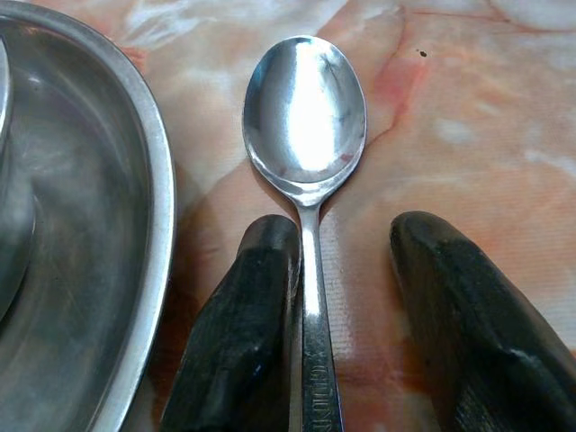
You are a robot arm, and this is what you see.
Prompt: Guess how far the spoon at 306,125 is from the lens. Tell me briefly.
Response: About 117 millimetres.

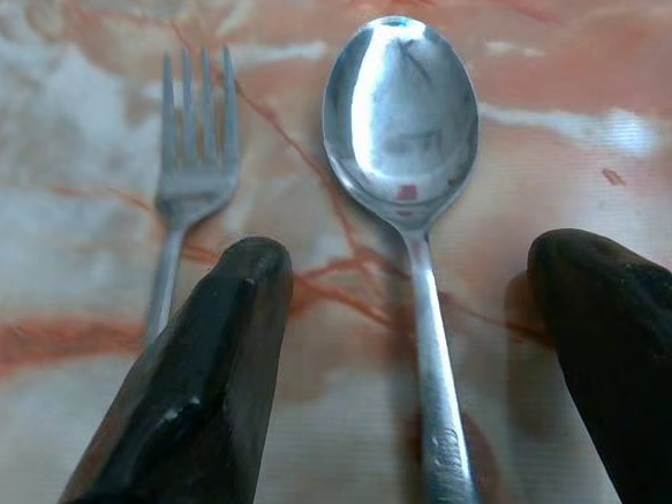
Prompt: Guess how far the fork at 196,148 is from the lens. Tell me briefly.
Response: About 130 millimetres.

